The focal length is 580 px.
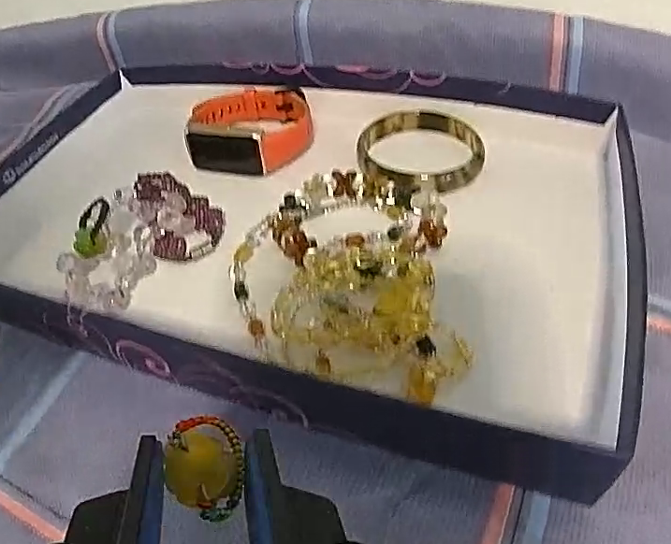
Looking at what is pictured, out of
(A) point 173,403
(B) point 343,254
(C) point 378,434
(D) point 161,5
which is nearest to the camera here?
(C) point 378,434

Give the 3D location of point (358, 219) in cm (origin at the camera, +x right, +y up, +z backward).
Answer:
(1.0, 2.2, -24.3)

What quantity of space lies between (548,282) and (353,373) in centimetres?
8.6

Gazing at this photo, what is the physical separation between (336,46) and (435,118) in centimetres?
10.7

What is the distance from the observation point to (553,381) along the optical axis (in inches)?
7.13

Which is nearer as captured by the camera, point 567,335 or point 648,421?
point 648,421

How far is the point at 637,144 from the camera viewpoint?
0.892ft

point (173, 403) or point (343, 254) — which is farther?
point (343, 254)

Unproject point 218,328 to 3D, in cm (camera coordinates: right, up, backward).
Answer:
(-4.3, -2.1, -20.9)

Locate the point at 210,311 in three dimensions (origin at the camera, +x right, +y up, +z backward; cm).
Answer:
(-4.8, -1.5, -21.5)

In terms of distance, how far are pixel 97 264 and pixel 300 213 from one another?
9.2cm

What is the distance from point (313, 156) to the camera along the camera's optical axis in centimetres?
28.2

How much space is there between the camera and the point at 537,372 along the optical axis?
0.184 metres

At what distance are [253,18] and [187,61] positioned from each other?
6.4cm

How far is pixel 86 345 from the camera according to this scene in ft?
0.652

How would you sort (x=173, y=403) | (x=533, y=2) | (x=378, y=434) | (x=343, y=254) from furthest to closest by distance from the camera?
(x=533, y=2) → (x=343, y=254) → (x=173, y=403) → (x=378, y=434)

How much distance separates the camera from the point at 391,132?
0.953 ft

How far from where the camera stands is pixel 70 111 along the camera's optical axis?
0.305 meters

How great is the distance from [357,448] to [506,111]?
7.31 inches

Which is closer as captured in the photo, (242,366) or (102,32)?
(242,366)

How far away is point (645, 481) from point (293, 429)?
11.6 centimetres

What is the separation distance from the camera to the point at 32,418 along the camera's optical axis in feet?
0.604

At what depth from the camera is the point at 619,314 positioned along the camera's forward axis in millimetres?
187
